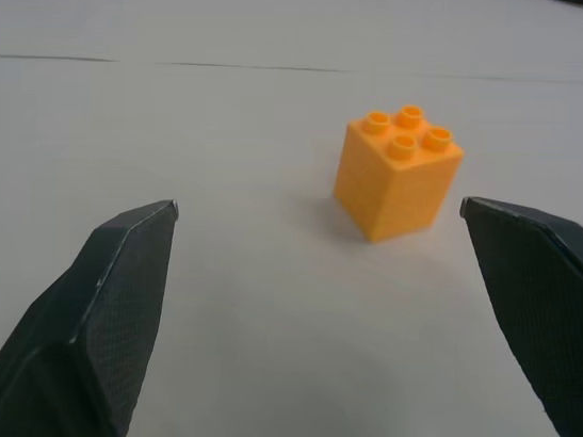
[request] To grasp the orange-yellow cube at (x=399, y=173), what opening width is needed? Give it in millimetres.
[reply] 40 mm
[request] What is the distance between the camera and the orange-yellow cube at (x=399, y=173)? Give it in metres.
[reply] 0.136 m
